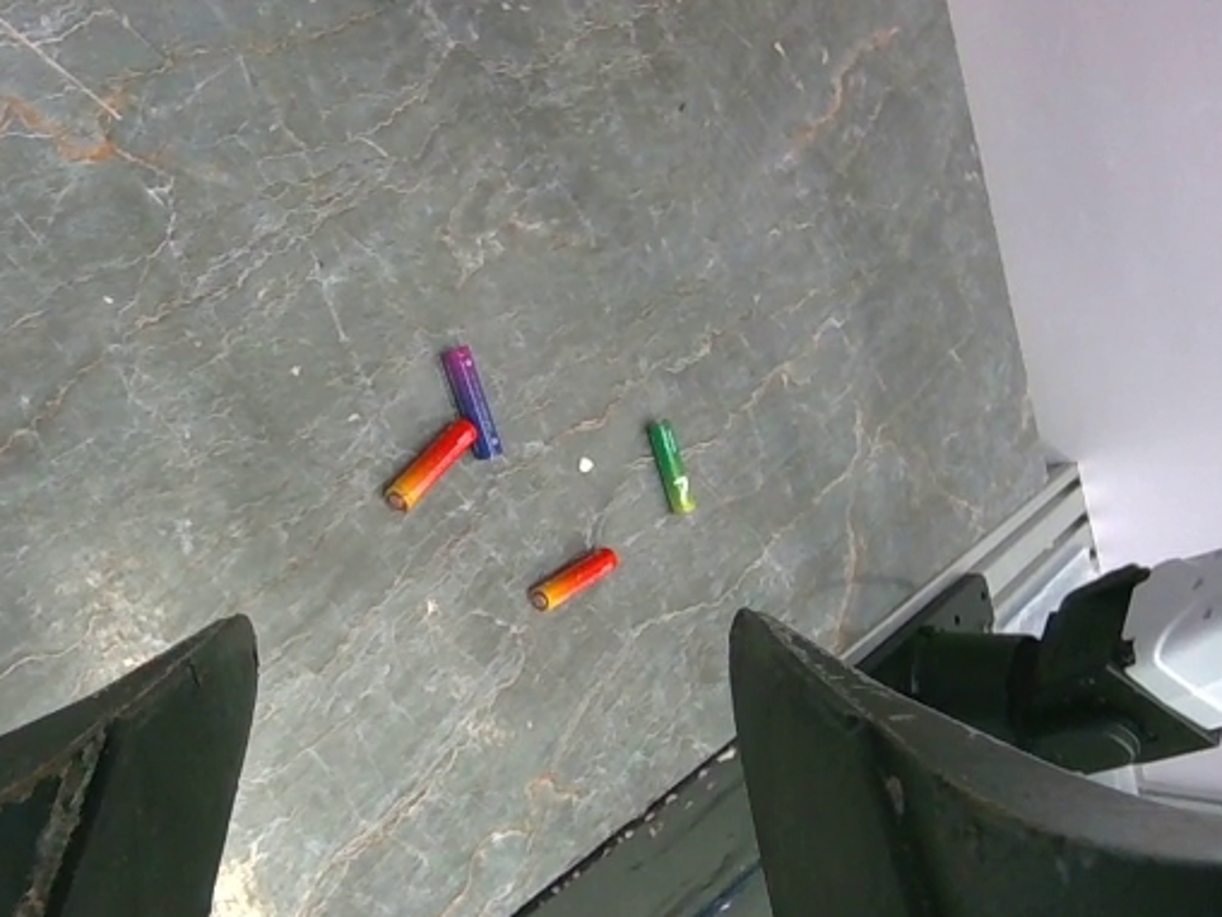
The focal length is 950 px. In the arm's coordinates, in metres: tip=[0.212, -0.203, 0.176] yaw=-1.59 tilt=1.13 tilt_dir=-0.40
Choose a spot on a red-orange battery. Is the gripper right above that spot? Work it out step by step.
Red-orange battery: pixel (458, 436)
Where the gripper would land: (141, 637)
Error right in the picture ≈ 0.109 m
Error up in the picture ≈ 0.073 m
Picture right, in the arm's axes = (cos(yaw), sin(yaw)) = (cos(-1.59), sin(-1.59)) = (-0.019, -1.000)
Picture up, in the arm's axes = (-sin(yaw), cos(yaw)) = (1.000, -0.019)
Move = error right · picture right + error up · picture up = 0.109 · (-0.019, -1.000) + 0.073 · (1.000, -0.019) = (0.071, -0.110) m
New position = tip + move = (0.212, -0.203) + (0.071, -0.110) = (0.283, -0.313) m
Length of the move = √(0.071² + (-0.110)²) = 0.131 m
Lined up (within 0.02 m)? 0.131 ≥ 0.02, so no
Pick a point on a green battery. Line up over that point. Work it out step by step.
Green battery: pixel (667, 451)
Where the gripper would land: (141, 637)
Error right in the picture ≈ 0.225 m
Error up in the picture ≈ 0.081 m
Picture right, in the arm's axes = (cos(yaw), sin(yaw)) = (cos(-1.59), sin(-1.59)) = (-0.019, -1.000)
Picture up, in the arm's axes = (-sin(yaw), cos(yaw)) = (1.000, -0.019)
Move = error right · picture right + error up · picture up = 0.225 · (-0.019, -1.000) + 0.081 · (1.000, -0.019) = (0.077, -0.227) m
New position = tip + move = (0.212, -0.203) + (0.077, -0.227) = (0.289, -0.430) m
Length of the move = √(0.077² + (-0.227)²) = 0.240 m
Lined up to begin with (within 0.02 m)? 0.240 ≥ 0.02, so no
